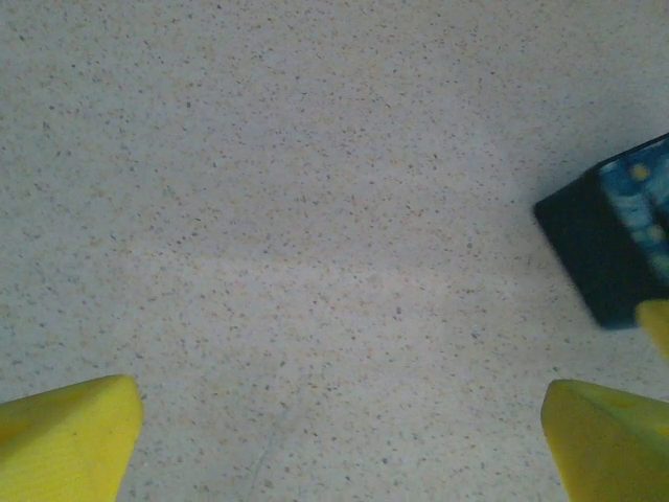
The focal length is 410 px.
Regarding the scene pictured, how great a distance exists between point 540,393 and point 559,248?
0.397 ft

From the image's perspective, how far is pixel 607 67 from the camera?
0.431 metres

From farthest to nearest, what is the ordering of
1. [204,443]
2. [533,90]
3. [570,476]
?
1. [533,90]
2. [204,443]
3. [570,476]

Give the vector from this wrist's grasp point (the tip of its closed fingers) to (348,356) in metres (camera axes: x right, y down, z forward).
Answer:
(0.009, 0.042, 0.201)

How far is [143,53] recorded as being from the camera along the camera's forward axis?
0.333 meters

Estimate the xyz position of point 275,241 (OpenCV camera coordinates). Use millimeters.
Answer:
(-45, -7, 308)

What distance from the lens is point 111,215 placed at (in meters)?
0.291

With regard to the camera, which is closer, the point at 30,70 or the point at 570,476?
the point at 570,476

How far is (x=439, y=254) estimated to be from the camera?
0.330 m

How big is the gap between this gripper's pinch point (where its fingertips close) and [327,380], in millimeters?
202

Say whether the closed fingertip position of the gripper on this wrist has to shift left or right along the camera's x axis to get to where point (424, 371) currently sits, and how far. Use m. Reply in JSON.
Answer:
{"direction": "right", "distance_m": 0.066}

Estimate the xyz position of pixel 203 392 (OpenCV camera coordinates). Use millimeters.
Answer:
(-87, 95, 270)

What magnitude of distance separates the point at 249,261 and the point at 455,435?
0.195 m

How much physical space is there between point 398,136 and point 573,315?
0.211 m

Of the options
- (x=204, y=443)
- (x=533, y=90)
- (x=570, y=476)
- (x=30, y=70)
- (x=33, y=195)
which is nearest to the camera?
(x=570, y=476)

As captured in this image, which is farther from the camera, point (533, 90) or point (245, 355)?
point (533, 90)

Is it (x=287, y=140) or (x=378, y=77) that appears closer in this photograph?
(x=287, y=140)

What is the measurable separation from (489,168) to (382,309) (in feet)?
0.544

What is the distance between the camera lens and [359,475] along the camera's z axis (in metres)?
0.273

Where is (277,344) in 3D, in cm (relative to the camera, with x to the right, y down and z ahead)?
(-4.0, 6.6, 28.7)

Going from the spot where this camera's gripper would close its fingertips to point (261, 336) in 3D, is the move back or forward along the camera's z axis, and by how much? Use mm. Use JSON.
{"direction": "forward", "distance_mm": 194}

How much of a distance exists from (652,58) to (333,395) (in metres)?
0.501

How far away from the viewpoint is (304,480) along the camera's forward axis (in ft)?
0.873

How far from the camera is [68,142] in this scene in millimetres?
301

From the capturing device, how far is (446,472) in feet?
0.931

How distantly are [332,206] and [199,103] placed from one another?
0.138 metres

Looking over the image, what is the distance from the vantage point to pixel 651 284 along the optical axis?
0.281 m
